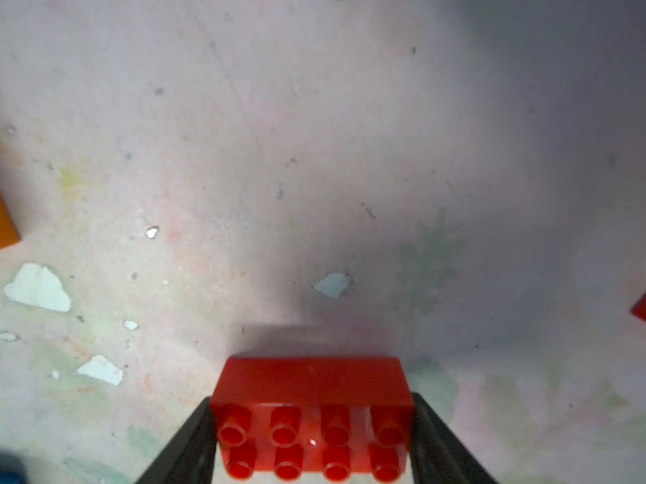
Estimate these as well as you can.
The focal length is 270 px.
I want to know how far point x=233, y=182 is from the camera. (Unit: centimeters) 8 cm
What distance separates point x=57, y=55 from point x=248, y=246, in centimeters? 7 cm
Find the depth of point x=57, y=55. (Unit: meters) 0.07 m
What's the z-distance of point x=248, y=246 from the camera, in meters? 0.09 m
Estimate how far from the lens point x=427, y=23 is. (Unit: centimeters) 7 cm
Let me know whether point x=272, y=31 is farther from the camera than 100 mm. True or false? false
